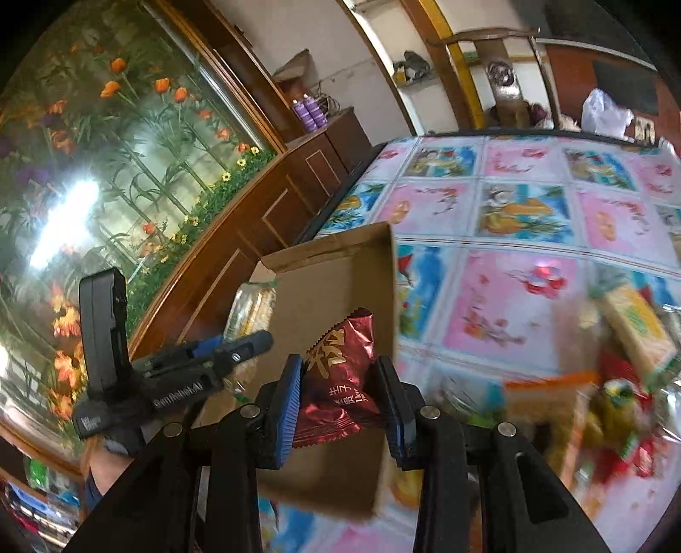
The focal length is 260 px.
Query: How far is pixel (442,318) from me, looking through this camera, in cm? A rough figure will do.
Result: 23 cm
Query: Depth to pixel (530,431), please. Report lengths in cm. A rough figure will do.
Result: 11 cm
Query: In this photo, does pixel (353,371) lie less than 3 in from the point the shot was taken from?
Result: no
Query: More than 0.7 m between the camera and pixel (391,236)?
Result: no
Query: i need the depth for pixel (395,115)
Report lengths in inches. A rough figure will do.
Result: 51 in
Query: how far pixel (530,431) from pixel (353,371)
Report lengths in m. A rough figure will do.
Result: 0.12 m
